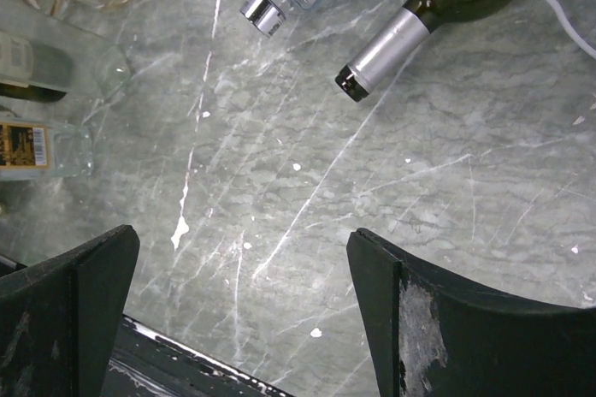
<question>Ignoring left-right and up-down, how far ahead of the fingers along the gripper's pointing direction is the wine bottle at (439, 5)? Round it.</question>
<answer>7 inches</answer>
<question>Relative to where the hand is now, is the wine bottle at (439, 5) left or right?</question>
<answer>right</answer>
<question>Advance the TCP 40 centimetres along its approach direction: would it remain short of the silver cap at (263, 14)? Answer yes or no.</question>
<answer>no</answer>
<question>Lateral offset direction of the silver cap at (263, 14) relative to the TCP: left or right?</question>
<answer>right</answer>
